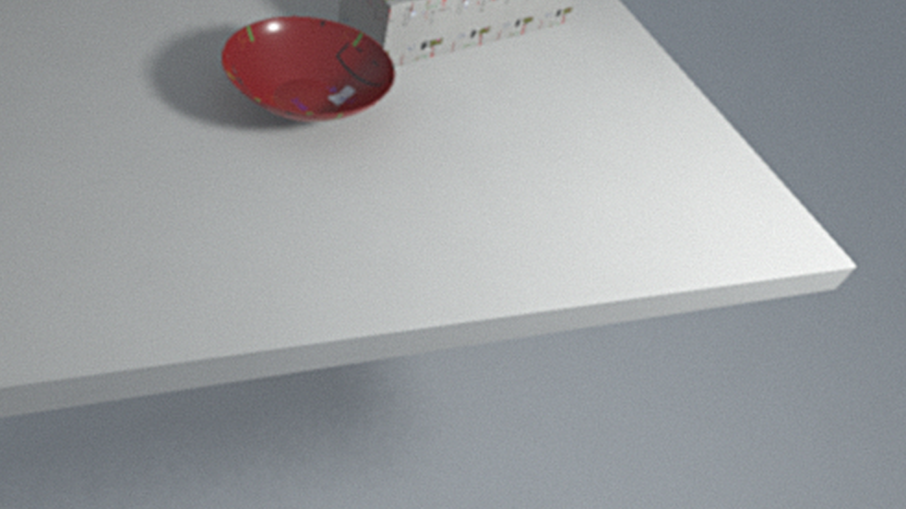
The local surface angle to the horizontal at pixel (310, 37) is 45°.
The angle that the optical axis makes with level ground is 47°.
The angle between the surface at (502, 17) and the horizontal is 90°.
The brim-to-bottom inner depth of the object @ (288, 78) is 0.03 meters.
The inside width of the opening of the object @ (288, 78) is 0.12 meters.
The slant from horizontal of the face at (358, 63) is 42°.
